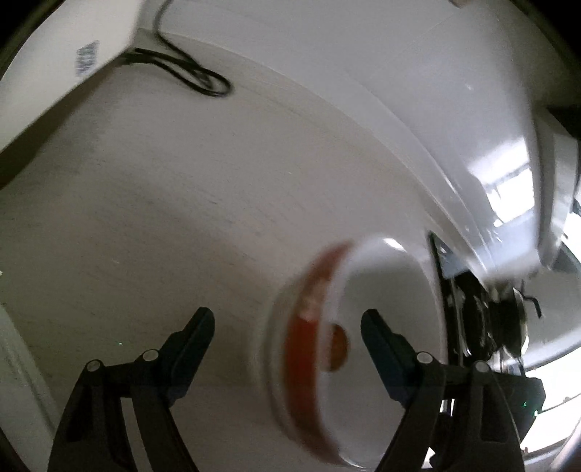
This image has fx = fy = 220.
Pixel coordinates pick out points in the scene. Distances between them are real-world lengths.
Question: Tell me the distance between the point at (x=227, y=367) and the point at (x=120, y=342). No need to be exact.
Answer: 6 cm.

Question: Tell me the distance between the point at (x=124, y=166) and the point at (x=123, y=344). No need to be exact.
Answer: 11 cm.

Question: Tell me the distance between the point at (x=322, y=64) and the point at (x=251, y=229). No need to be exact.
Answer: 24 cm.

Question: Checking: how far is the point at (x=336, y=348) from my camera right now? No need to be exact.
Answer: 13 cm.

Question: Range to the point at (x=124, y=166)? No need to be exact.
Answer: 11 cm.

